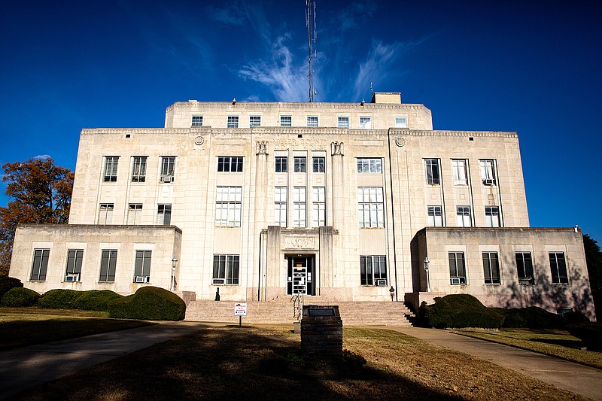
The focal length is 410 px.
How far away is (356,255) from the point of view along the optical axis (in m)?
34.3

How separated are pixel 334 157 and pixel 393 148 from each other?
5379 millimetres

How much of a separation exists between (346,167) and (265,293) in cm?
1281

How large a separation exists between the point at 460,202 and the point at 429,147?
559 centimetres

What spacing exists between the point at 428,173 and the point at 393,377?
96.2ft

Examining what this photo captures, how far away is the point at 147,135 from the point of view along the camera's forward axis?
1465 inches

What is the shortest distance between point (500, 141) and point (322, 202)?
17522 mm

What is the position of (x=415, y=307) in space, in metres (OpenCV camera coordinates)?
(8.02, 7.47, 28.73)

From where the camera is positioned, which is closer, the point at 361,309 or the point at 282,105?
the point at 361,309

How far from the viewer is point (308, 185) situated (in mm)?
35500

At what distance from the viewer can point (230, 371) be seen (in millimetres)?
9734

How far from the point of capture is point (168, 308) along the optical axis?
24.6 meters

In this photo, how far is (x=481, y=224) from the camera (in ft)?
117

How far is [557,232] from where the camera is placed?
31578mm

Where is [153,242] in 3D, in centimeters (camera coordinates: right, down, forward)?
(-1134, 323, 3153)

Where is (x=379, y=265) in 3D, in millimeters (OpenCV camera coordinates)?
(6558, 5460, 34281)

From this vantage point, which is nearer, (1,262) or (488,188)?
(488,188)

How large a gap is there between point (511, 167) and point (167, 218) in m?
30.9

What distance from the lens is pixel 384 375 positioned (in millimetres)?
9820

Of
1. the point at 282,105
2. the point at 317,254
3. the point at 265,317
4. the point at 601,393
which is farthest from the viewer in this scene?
the point at 282,105

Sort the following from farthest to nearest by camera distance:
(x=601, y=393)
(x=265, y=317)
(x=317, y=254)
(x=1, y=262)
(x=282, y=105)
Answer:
1. (x=1, y=262)
2. (x=282, y=105)
3. (x=317, y=254)
4. (x=265, y=317)
5. (x=601, y=393)

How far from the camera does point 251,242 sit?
34156mm
